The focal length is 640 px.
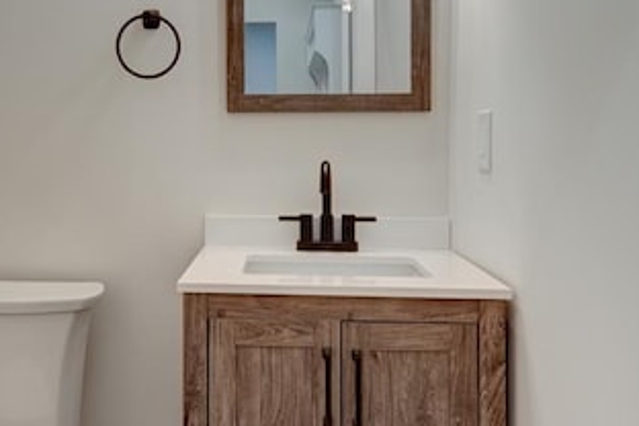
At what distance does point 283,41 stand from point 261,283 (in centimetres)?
75

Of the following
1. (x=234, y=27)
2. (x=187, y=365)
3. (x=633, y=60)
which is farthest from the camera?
(x=234, y=27)

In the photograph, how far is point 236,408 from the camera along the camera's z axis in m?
1.44

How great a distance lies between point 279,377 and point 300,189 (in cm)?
61

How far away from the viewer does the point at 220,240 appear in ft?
6.07

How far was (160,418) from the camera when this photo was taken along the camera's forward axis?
189 centimetres

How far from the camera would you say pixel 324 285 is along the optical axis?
4.66ft

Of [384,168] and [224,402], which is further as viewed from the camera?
[384,168]

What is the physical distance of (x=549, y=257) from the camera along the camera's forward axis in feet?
4.22

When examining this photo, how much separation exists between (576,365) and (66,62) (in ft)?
4.82

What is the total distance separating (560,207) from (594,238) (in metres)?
0.13

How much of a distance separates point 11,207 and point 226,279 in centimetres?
81

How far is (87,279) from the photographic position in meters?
1.84

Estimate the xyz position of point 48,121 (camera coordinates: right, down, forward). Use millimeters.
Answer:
(-798, -265, 1777)

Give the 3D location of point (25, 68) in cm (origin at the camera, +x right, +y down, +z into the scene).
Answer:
(-87, -42, 176)

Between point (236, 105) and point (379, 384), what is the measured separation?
84cm

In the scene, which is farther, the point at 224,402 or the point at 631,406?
the point at 224,402

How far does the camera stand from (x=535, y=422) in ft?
4.51

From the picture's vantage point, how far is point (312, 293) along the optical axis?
141cm

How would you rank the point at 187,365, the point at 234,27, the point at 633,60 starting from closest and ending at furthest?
the point at 633,60
the point at 187,365
the point at 234,27

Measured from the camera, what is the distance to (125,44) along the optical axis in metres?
1.78

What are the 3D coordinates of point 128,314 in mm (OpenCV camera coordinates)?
(-565, 294, 1859)
